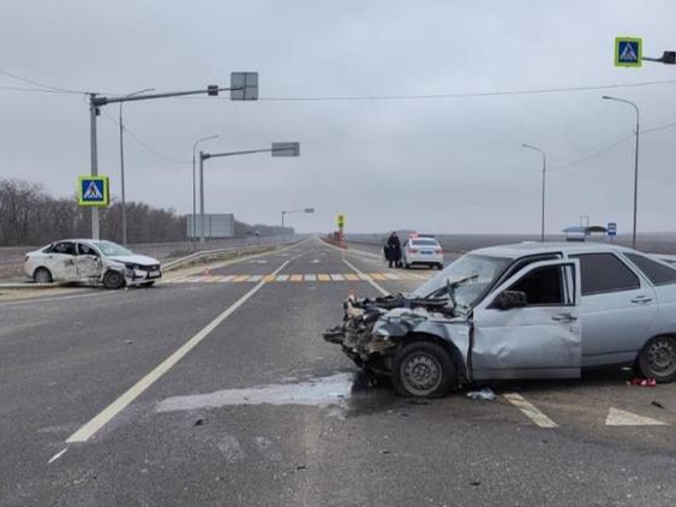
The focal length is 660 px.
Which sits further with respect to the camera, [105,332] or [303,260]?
[303,260]

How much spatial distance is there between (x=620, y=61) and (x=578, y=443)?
14.5 meters

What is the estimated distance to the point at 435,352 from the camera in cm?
668

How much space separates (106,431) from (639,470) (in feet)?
14.0

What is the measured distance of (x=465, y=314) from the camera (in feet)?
22.3

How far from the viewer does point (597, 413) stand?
6.04 meters

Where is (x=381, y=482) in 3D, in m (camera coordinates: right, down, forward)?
(0.29, 1.54, 4.47)

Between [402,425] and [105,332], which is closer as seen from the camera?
[402,425]

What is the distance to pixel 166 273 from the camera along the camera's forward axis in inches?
1241

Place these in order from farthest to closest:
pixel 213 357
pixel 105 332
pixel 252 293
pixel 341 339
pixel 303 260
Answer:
pixel 303 260
pixel 252 293
pixel 105 332
pixel 213 357
pixel 341 339

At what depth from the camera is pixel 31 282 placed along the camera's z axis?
2220 centimetres

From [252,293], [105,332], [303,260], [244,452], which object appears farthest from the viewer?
[303,260]

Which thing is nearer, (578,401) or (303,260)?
(578,401)

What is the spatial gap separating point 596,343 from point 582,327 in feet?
0.83

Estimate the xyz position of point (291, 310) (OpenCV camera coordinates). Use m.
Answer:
(-1.06, 1.30, 15.15)

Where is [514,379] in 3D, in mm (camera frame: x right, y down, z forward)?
(1896, 1349, 7032)

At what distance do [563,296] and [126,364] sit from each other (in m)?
5.62

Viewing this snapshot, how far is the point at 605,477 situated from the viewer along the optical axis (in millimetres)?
4453

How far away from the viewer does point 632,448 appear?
16.6 feet

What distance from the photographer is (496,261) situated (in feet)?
24.3

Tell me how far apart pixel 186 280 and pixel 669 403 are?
2190 cm

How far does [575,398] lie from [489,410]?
1.07m

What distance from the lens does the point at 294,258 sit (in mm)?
49074
